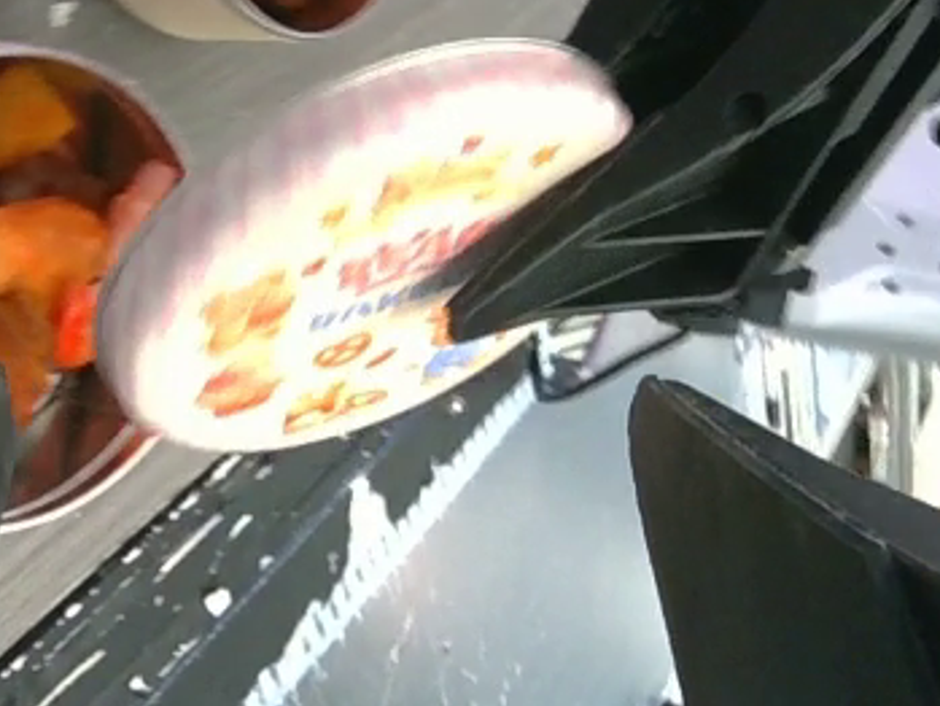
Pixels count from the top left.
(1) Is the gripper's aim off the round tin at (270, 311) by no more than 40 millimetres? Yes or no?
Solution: no
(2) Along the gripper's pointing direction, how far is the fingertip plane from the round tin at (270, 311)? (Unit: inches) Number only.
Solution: 2
